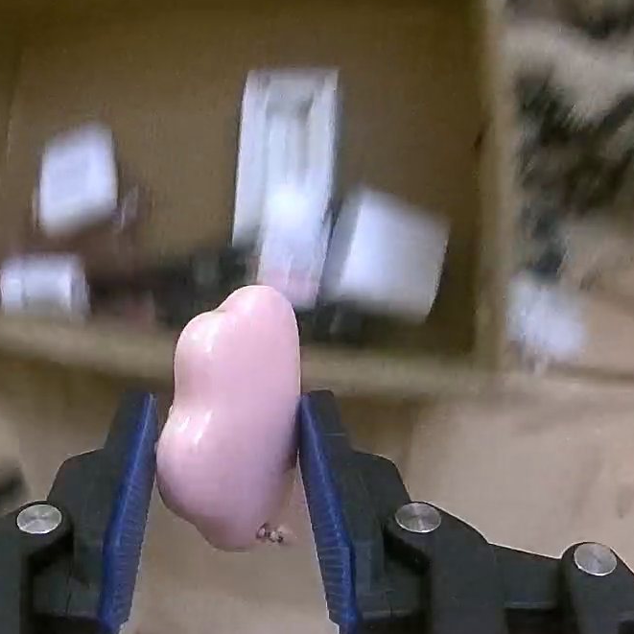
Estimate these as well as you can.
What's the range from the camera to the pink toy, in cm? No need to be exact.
11 cm.
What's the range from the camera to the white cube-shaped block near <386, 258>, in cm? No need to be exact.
23 cm.
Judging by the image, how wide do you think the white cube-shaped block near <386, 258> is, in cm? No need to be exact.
5 cm.
